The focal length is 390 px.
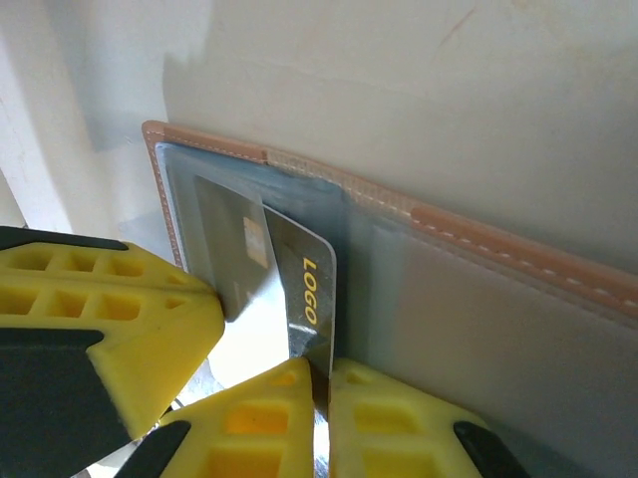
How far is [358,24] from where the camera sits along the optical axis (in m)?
0.07

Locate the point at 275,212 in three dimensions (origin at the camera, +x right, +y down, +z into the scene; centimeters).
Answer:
(-0.9, -0.6, 8.7)

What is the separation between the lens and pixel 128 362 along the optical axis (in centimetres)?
9.6

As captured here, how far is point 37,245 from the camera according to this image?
11.9cm

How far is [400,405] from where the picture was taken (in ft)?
0.23

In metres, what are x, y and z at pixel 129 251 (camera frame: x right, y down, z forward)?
(-0.062, 0.004, 0.129)

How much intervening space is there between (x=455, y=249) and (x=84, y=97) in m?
0.18

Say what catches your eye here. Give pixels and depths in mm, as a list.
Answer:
- credit card (311, 300): 87 mm

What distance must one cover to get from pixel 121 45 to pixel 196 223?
6.7cm

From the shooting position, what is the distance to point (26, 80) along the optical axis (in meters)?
0.23

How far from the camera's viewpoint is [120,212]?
0.20 metres

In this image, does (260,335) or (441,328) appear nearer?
(441,328)

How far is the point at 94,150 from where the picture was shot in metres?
0.20

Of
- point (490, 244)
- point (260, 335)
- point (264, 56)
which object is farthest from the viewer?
point (260, 335)

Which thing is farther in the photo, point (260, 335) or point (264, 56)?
point (260, 335)

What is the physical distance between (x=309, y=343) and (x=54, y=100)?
0.21 meters

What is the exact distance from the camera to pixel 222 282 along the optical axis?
0.12 m

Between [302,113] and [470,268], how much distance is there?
0.150ft
